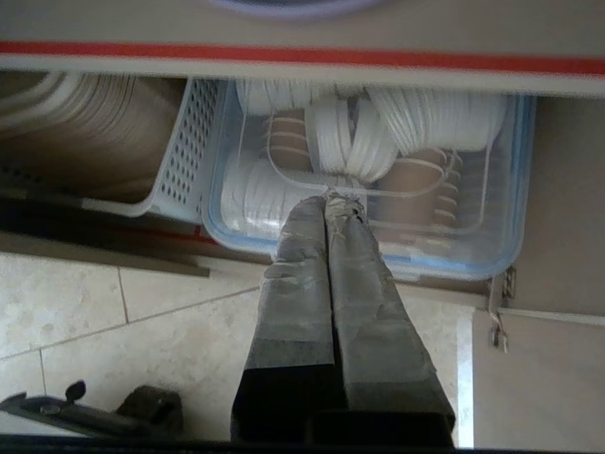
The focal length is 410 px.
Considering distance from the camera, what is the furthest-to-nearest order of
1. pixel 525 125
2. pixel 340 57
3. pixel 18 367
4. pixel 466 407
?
1. pixel 18 367
2. pixel 466 407
3. pixel 525 125
4. pixel 340 57

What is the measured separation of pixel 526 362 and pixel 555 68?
0.301 m

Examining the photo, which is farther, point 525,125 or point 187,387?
point 187,387

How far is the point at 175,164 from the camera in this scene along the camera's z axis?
19.14 inches

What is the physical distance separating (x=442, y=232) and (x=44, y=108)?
0.375 meters

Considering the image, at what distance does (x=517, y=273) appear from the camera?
0.436m

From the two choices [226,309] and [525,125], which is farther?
[226,309]

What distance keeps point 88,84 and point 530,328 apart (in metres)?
0.466

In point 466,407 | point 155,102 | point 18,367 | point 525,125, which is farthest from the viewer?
point 18,367

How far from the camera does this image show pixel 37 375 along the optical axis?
74.6 centimetres

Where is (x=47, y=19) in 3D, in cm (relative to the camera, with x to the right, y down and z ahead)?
(-15.5, -12.6, 23.9)

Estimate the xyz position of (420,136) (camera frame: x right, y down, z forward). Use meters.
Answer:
(0.123, -0.094, 0.428)

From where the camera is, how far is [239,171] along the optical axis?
42.9cm

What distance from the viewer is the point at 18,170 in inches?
17.78

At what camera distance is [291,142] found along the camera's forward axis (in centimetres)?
44.1

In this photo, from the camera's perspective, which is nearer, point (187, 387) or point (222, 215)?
point (222, 215)

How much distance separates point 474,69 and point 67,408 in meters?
0.575

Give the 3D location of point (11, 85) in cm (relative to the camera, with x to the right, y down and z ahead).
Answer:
(-25.2, -12.2, 33.9)

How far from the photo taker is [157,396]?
63.9cm

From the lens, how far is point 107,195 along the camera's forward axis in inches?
22.07

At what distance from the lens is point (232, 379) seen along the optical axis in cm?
69.3

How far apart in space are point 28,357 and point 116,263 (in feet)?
1.741
